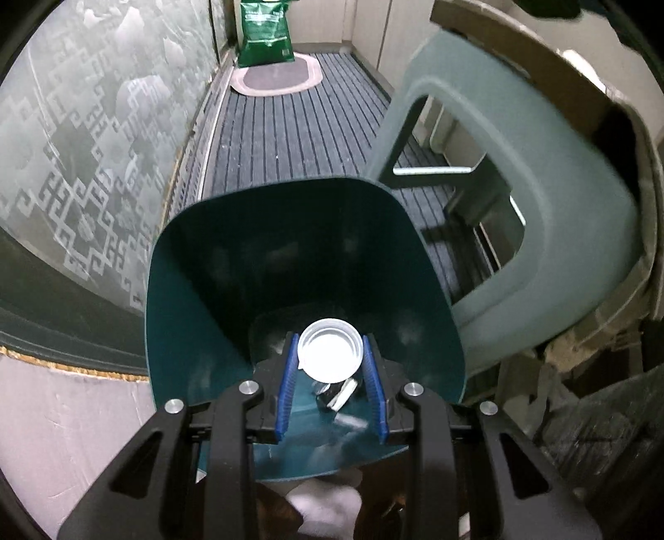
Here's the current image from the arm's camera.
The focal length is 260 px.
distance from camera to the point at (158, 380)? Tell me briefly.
Roughly 5.6in from the viewpoint.
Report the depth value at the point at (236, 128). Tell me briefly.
Around 25.8in.
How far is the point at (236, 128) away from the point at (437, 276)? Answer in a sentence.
It's about 29.7in.
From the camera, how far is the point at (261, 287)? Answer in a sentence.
It's roughly 14.0in from the lens.
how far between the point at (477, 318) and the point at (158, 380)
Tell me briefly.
9.6in
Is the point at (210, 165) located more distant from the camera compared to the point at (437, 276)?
yes
